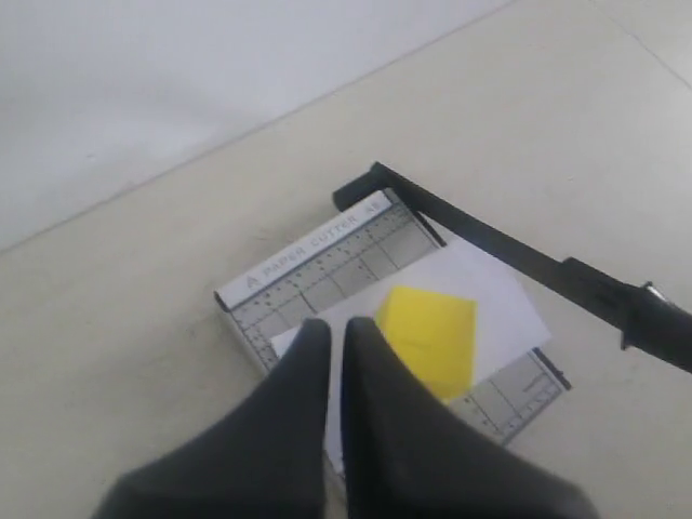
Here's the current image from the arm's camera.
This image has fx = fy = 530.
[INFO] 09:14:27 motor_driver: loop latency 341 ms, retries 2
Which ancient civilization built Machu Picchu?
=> Machu Picchu was built by the Inca.
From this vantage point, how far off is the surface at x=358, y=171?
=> 51.0cm
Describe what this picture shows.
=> A dark gripper is over a small paper cutter on a pale surface, with a sheet of white paper and a yellow cube on top of the cutter.
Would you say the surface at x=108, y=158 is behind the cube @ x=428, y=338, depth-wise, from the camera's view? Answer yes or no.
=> yes
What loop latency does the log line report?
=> The log line reports a loop latency of 341 ms.
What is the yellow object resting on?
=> The yellow object is resting on a white sheet of paper.
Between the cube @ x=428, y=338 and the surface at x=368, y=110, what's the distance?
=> 28.6cm
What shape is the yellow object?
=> Like a cube
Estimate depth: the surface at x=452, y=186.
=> 51.4cm
